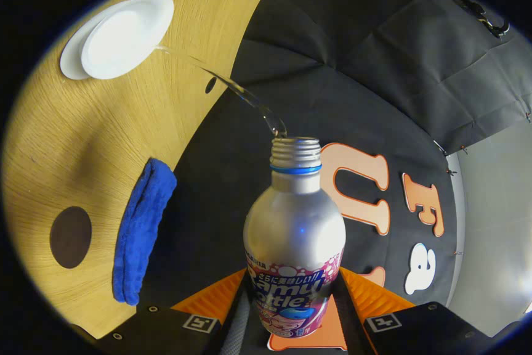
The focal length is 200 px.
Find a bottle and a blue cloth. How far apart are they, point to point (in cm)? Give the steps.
Bottle: pixel (292, 232), depth ≈ 9.2 cm
Blue cloth: pixel (156, 184), depth ≈ 31.8 cm
Offset across the image ≈ 26.0 cm
Depth offset = 31.8 - 9.2 = 22.6 cm
Total distance = sqrt(offset across the image^2 + depth offset^2) = sqrt(26.0^2 + 22.6^2) = 34.4 cm
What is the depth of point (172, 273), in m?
0.40
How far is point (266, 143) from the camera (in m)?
0.56
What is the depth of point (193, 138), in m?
0.53
